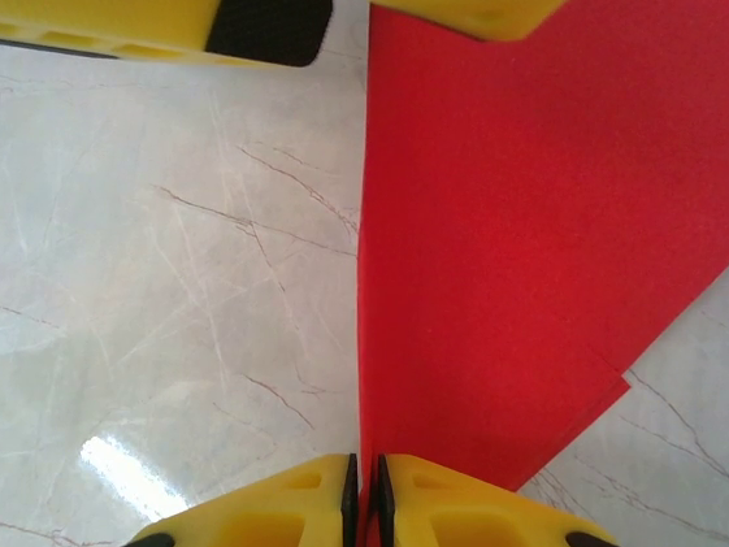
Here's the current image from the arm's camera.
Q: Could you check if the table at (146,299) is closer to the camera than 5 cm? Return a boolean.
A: False
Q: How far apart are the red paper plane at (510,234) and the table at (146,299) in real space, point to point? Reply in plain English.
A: Best guess: 8.4 cm.
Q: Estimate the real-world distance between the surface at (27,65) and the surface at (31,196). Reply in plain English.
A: Just about 4.1 cm.
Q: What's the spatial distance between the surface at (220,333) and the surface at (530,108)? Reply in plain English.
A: Best guess: 8.5 cm.
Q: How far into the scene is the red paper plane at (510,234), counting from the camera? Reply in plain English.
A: It's roughly 10.8 cm from the lens.
